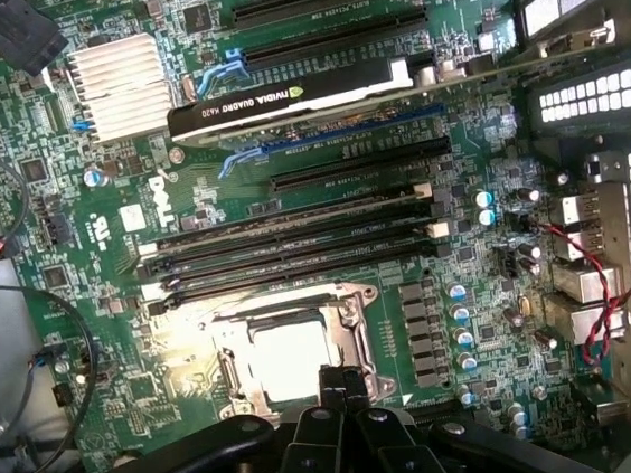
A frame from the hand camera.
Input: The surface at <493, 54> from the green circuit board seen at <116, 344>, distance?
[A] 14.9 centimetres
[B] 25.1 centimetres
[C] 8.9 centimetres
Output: B
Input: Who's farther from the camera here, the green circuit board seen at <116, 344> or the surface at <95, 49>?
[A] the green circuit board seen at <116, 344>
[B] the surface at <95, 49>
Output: A
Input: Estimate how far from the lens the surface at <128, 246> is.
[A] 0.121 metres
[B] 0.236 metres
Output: B
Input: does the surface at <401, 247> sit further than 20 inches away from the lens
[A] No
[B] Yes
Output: A
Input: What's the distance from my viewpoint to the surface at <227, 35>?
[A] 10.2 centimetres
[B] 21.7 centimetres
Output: B
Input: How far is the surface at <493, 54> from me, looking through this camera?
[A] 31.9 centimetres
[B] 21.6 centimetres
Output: B
